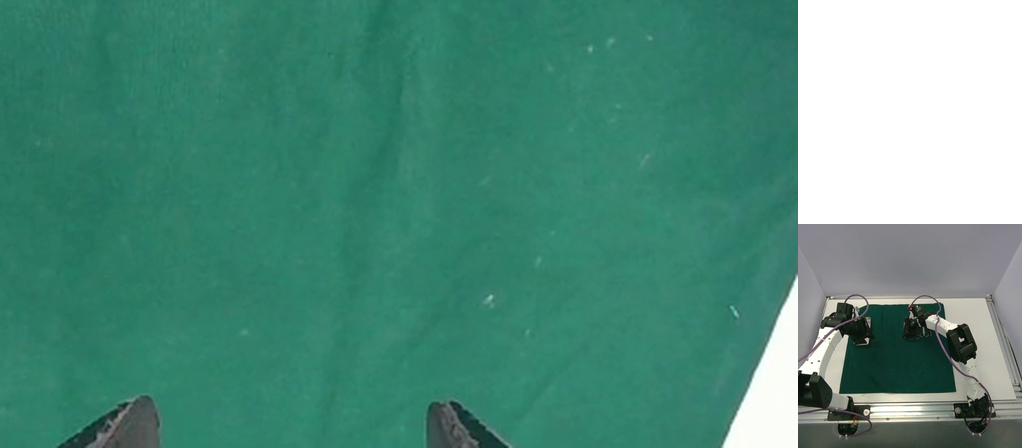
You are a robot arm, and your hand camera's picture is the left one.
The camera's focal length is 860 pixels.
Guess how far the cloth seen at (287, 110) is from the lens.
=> Depth: 0.310 m.
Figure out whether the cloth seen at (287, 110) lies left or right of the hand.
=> left
